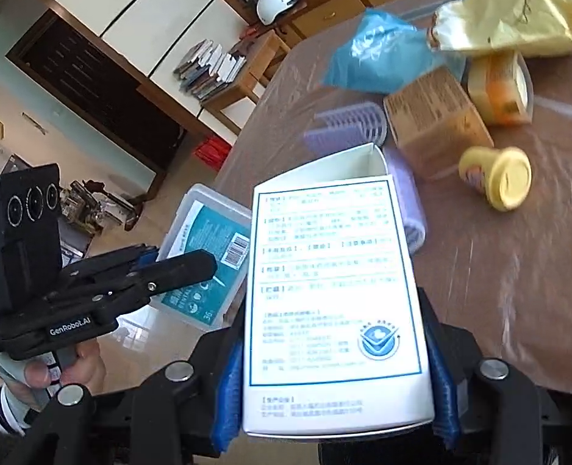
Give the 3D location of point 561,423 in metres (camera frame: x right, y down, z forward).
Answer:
(0.058, 0.043, 0.058)

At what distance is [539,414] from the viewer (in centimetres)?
5.7

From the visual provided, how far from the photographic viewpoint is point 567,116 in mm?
189

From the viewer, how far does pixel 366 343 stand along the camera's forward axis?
8.7cm

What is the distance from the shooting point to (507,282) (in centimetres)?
18.0

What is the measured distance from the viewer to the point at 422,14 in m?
0.37

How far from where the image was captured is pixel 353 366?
85mm

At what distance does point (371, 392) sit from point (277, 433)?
0.079 ft

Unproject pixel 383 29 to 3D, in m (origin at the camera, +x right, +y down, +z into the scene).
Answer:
(0.087, -0.189, 0.305)

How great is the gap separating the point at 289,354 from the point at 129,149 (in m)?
3.58

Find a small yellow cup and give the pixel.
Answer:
[499, 176]

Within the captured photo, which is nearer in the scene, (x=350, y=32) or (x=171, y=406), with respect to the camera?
(x=171, y=406)

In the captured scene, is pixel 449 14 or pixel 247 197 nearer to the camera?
pixel 449 14

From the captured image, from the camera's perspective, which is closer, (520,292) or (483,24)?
(520,292)

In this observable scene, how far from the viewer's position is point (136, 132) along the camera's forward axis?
127.96 inches

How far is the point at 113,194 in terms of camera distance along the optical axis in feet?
11.62

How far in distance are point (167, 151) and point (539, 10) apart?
357.8 centimetres

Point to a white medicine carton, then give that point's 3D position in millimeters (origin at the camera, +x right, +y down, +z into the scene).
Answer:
(335,288), at (13, 15, 97)

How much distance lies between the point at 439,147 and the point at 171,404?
8.61 inches
